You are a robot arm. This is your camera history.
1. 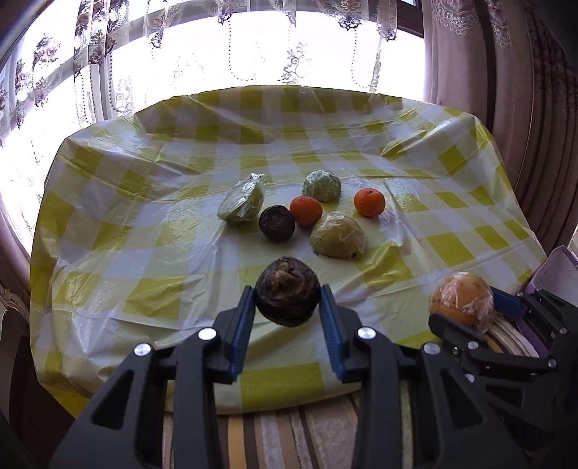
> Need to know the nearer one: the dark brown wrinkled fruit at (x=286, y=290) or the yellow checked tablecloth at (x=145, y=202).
dark brown wrinkled fruit
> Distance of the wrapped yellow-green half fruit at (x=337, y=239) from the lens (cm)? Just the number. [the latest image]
21.5
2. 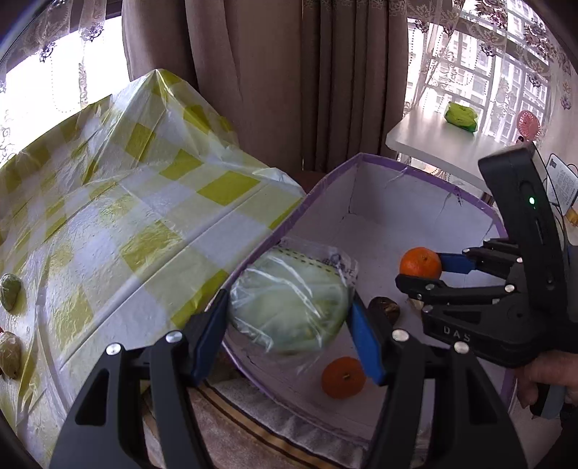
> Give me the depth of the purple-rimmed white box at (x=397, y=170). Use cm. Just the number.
29.2
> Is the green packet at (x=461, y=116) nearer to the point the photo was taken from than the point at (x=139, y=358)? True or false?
False
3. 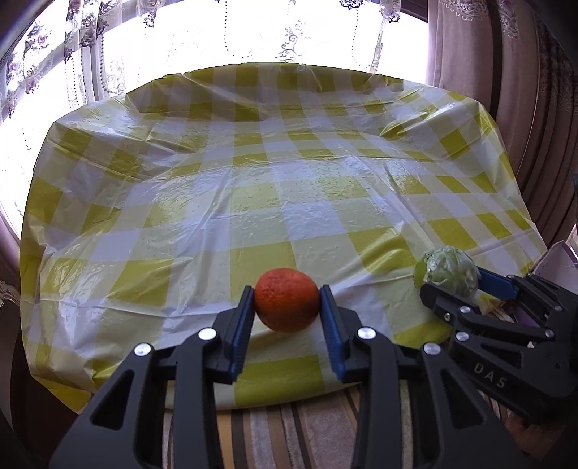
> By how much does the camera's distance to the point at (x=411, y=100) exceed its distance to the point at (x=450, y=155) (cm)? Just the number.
7.7
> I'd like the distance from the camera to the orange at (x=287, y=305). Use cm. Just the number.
10.4
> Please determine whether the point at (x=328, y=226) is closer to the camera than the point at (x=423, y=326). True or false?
False
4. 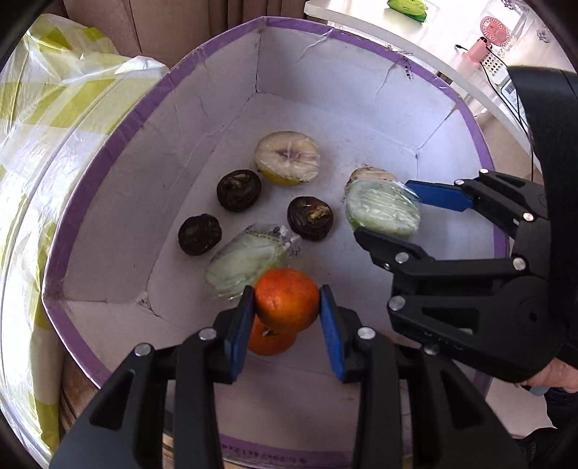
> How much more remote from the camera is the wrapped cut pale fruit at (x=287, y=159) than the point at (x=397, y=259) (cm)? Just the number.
8.7
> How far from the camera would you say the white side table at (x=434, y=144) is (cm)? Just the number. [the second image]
34.5
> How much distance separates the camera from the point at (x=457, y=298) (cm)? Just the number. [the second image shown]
10.8
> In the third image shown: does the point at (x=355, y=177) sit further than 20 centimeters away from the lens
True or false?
True
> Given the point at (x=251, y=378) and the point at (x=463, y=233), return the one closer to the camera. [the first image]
point at (x=251, y=378)
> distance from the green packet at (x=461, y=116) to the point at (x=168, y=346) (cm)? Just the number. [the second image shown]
92.8
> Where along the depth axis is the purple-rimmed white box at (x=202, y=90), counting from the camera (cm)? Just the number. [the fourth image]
14.4
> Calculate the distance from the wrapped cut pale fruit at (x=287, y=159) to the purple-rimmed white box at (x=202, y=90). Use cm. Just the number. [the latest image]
9.7
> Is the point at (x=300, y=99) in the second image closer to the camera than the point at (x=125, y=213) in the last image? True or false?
False
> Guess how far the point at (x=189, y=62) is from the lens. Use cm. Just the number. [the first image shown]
43.0
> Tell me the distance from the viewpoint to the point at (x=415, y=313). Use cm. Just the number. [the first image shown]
16.3
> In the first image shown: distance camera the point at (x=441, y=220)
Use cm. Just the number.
27.1
